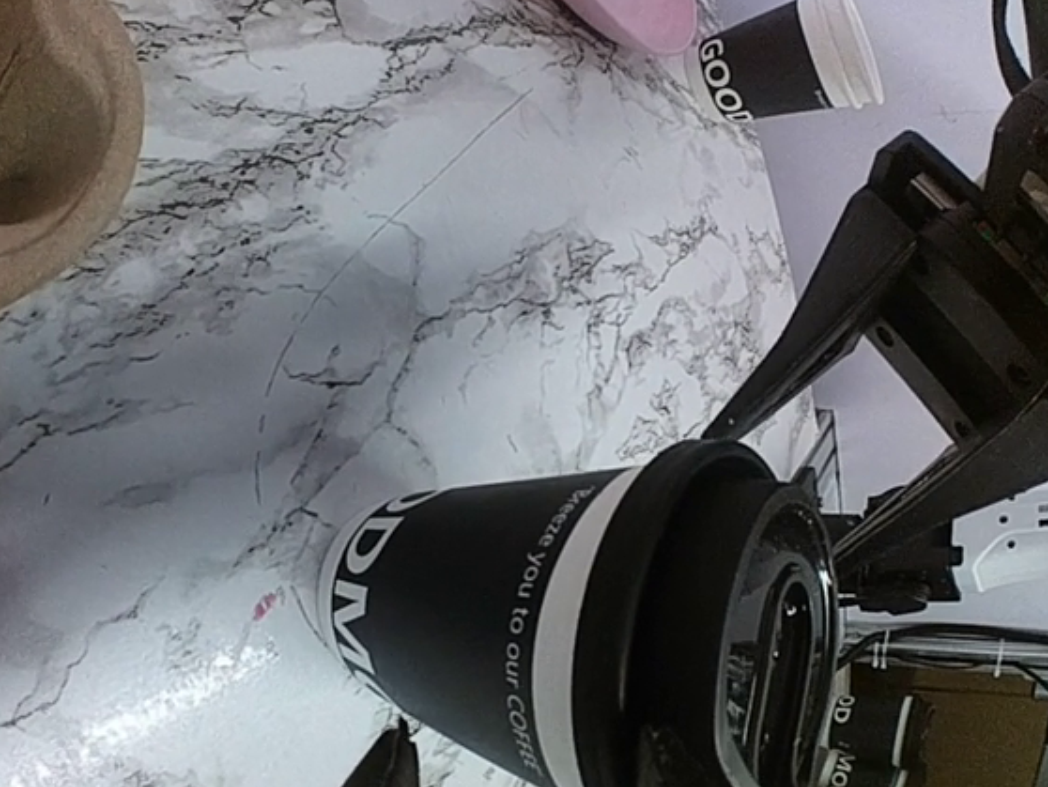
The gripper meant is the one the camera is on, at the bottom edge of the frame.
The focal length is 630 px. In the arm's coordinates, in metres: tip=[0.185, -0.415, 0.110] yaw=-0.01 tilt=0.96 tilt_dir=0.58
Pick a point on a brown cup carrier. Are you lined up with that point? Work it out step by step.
Brown cup carrier: at (23, 68)
Spot straight below the gripper: (250, 635)
Gap right in the picture ≈ -0.074 m
Gap up in the picture ≈ 0.130 m
Picture right, in the arm's axes = (cos(yaw), sin(yaw)) = (cos(-0.01), sin(-0.01)) = (1.000, -0.010)
Picture up, in the arm's axes = (-sin(yaw), cos(yaw)) = (0.010, 1.000)
Move = gap right × picture right + gap up × picture up = -0.074 × (1.000, -0.010) + 0.130 × (0.010, 1.000) = (-0.073, 0.131) m
Goal = tip + move = (0.185, -0.415) + (-0.073, 0.131) = (0.112, -0.284) m
Length of the move = √((-0.073)² + 0.131²) = 0.150 m
Lined up (within 0.02 m)? 0.150 ≥ 0.02, so no
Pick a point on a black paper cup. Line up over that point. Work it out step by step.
Black paper cup: at (485, 607)
Spot straight below the gripper: (250, 635)
Gap right in the picture ≈ 0.016 m
Gap up in the picture ≈ 0.019 m
Picture right, in the arm's axes = (cos(yaw), sin(yaw)) = (cos(-0.01), sin(-0.01)) = (1.000, -0.010)
Picture up, in the arm's axes = (-sin(yaw), cos(yaw)) = (0.010, 1.000)
Move = gap right × picture right + gap up × picture up = 0.016 × (1.000, -0.010) + 0.019 × (0.010, 1.000) = (0.016, 0.019) m
Goal = tip + move = (0.185, -0.415) + (0.016, 0.019) = (0.201, -0.396) m
Length of the move = √(0.016² + 0.019²) = 0.025 m
Lined up to begin with (within 0.02 m)? 0.025 ≥ 0.02, so no
